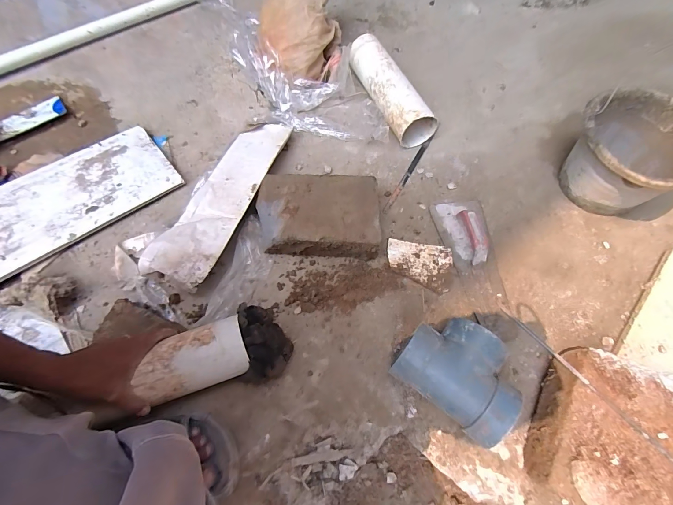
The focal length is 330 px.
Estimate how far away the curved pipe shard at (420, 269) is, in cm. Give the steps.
Edge pixels: (388, 261), (453, 271)
Actual size ≈ 12.4 cm
Size in the image = √((453 - 388)² + (271 - 261)²) = 66 px
Distance = focal length × actual size / size in the image = 330 × 12.4 / 66 = 62.0 cm
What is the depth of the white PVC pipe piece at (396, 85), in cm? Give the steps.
Edge pixels: (358, 37), (424, 142)
Actual size ≈ 29.9 cm
Size in the image = √((424 - 358)² + (142 - 37)²) = 124 px
Distance = focal length × actual size / size in the image = 330 × 29.9 / 124 = 79.6 cm
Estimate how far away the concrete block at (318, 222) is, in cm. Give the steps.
Edge pixels: (257, 213), (379, 218)
Actual size ≈ 23.4 cm
Size in the image = √((379 - 257)² + (218 - 213)²) = 122 px
Distance = focal length × actual size / size in the image = 330 × 23.4 / 122 = 63.3 cm
